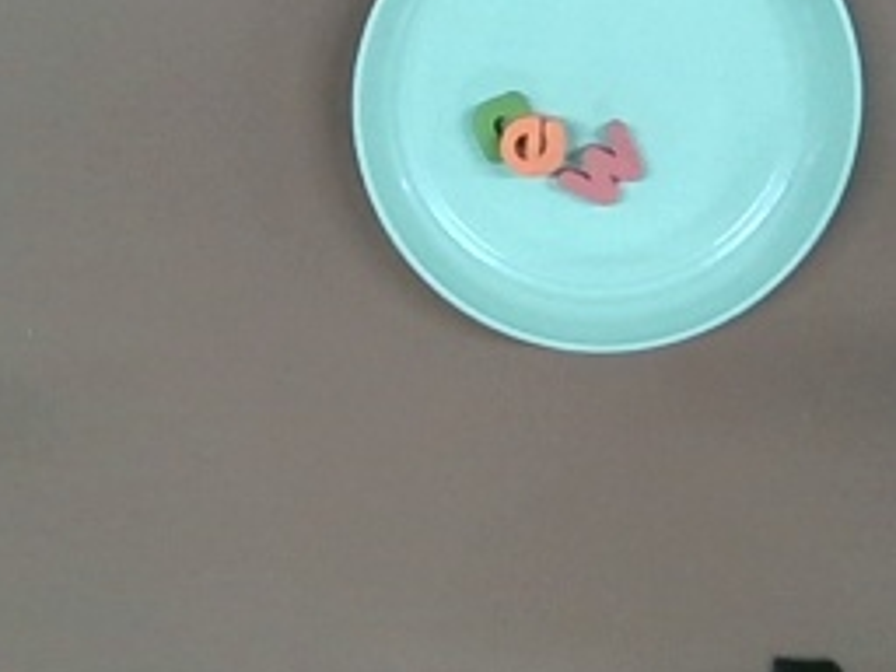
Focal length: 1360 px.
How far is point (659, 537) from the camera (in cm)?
59.5
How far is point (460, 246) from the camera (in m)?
0.555
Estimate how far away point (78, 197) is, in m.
0.565
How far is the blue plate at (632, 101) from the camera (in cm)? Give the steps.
Actual span ~ 19.7 cm
Endpoints: (355, 101), (859, 101)
Apparent span = 859 - 355 = 504 px
Distance from the camera = focal length * actual span / apparent span = 1360 * 19.7 / 504 = 53.2 cm
